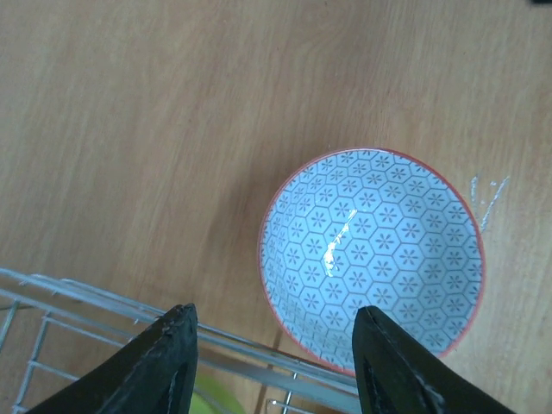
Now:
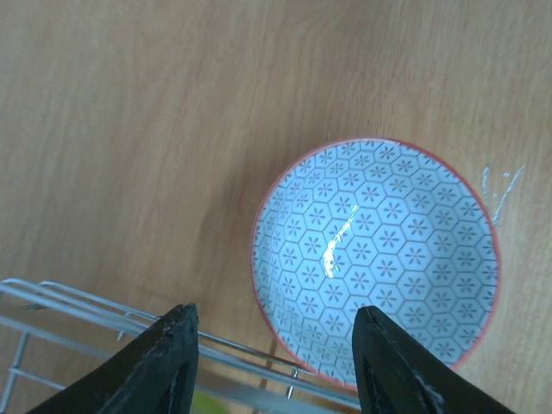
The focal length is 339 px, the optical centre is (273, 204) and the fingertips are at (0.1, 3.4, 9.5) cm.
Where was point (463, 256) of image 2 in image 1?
[452, 256]
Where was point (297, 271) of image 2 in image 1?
[299, 270]
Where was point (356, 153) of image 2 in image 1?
[354, 161]
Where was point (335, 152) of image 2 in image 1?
[336, 160]
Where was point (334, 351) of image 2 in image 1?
[334, 342]
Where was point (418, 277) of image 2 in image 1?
[412, 276]
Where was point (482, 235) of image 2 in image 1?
[468, 236]
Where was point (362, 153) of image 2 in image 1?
[360, 161]
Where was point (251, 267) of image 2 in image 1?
[259, 263]
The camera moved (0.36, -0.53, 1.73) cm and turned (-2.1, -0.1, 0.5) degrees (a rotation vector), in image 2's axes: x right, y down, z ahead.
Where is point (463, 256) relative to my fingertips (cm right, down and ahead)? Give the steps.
Same point in image 1: (452, 256)
Lens distortion: small
With the camera's turn undone = (452, 256) rotated by (2.1, 0.1, -0.5) degrees = (452, 242)
Shift in y = 242 - 256 = -14 px
Pixels from centre = 242 - 204 = 38 px
Depth = (focal length * move down - pixels from centre * move ahead) / shift = (339 * (-0.53) - 38 * 1.73) / (-14) = (-179.67 - 65.74) / (-14) = -245.41 / (-14) = 17.5 cm
Right of the camera = (x - centre x) * depth / focal length = (463 - 273) * 17.5 / 339 = 9.8 cm
Down from the camera = (y - centre y) * depth / focal length = (256 - 204) * 17.5 / 339 = 2.7 cm
Offset = (right, down, depth) - fingertips = (9.8, 2.7, 17.5) - (0.1, 3.4, 9.5) = (9.7, -0.7, 8.0) cm
Would the fingertips close on that exact spot? no
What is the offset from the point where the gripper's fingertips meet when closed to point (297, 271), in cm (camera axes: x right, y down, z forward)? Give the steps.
Same point in image 1: (299, 270)
Lens distortion: small
With the camera's turn undone = (299, 270) rotated by (2.1, 0.1, -0.5) degrees = (300, 257)
Shift in y = 257 - 271 = -14 px
Pixels from centre = 257 - 204 = 53 px
Depth = (focal length * move down - pixels from centre * move ahead) / shift = (339 * (-0.53) - 53 * 1.73) / (-14) = (-179.67 - 91.69) / (-14) = -271.36 / (-14) = 19.4 cm
Right of the camera = (x - centre x) * depth / focal length = (297 - 273) * 19.4 / 339 = 1.4 cm
Down from the camera = (y - centre y) * depth / focal length = (271 - 204) * 19.4 / 339 = 3.8 cm
Offset = (right, down, depth) - fingertips = (1.4, 3.8, 19.4) - (0.1, 3.4, 9.5) = (1.3, 0.4, 9.9) cm
Would the fingertips close on that exact spot? no
